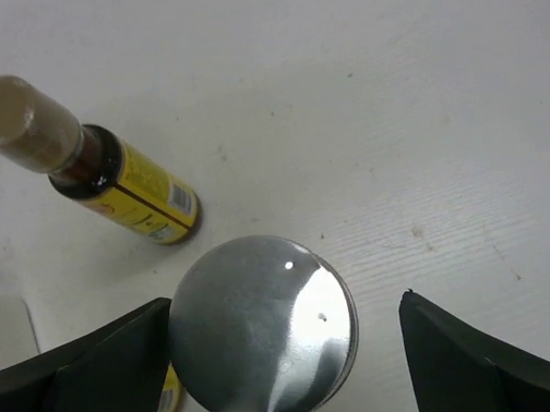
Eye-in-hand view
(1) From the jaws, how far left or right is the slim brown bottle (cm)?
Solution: 8.6 centimeters left.
